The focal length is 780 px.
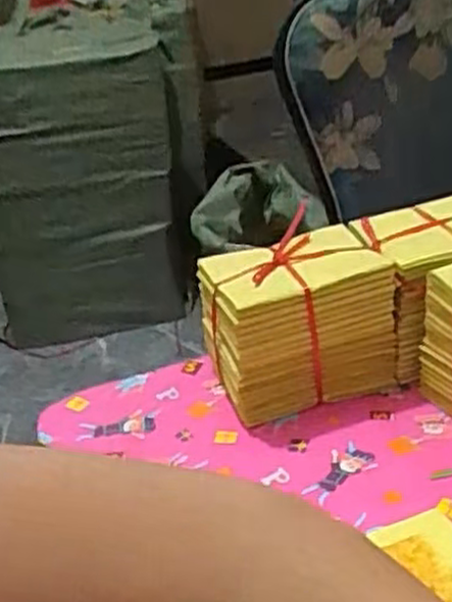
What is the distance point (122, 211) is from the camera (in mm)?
2206

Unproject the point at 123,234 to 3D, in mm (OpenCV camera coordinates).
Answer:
(-278, -179, 2246)

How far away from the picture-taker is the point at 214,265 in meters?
0.757

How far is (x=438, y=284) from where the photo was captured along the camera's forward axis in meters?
0.697

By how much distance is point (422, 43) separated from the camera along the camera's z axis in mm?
1268

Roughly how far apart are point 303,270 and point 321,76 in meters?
0.779

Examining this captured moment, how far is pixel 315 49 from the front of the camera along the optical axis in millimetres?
1406

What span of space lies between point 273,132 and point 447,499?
1.681 meters

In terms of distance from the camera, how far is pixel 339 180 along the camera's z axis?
1.418 meters

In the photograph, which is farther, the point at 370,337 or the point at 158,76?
the point at 158,76

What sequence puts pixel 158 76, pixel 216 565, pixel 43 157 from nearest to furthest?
pixel 216 565
pixel 43 157
pixel 158 76

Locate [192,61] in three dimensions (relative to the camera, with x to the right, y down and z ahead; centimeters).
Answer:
(-10.8, -81.0, 285.5)

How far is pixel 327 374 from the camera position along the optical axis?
733 mm

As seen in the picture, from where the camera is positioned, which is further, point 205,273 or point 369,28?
point 369,28

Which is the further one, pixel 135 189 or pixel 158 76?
pixel 158 76

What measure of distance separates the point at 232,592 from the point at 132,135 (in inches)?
81.48

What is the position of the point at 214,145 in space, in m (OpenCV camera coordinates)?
(-0.031, -0.489, 2.612)

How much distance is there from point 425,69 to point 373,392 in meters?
0.746

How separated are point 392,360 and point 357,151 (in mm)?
679

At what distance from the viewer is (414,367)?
751mm

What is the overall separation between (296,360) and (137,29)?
1.759 metres

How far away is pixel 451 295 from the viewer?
2.228 feet

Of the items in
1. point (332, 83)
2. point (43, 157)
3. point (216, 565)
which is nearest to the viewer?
point (216, 565)
